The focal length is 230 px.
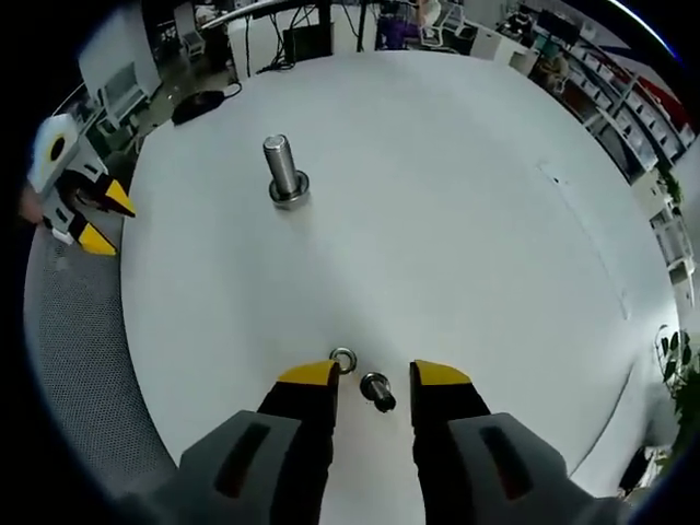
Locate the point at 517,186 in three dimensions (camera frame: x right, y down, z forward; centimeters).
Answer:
(19.2, -9.5, 23.1)

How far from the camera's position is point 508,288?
181mm

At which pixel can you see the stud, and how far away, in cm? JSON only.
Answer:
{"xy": [283, 171], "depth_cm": 16.0}

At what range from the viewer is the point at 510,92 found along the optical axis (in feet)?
1.224

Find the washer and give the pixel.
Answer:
(343, 359)

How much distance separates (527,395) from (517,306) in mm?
86

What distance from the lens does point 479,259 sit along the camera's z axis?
0.189 meters

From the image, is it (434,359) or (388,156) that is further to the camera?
(388,156)

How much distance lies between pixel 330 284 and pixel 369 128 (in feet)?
0.644

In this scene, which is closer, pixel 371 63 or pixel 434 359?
pixel 434 359

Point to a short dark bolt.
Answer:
[377,391]

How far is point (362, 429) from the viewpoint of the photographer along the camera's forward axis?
13.5 cm

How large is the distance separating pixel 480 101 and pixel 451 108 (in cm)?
10.8

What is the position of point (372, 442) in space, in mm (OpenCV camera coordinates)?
(6, 131, 131)

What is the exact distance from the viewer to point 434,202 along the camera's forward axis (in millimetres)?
208

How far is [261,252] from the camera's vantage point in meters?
0.180

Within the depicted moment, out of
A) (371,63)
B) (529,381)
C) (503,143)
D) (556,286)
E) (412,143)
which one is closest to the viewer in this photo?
(529,381)

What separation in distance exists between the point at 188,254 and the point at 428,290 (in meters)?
0.221

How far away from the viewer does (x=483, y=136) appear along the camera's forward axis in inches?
10.41

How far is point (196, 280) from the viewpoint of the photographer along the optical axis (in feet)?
0.547
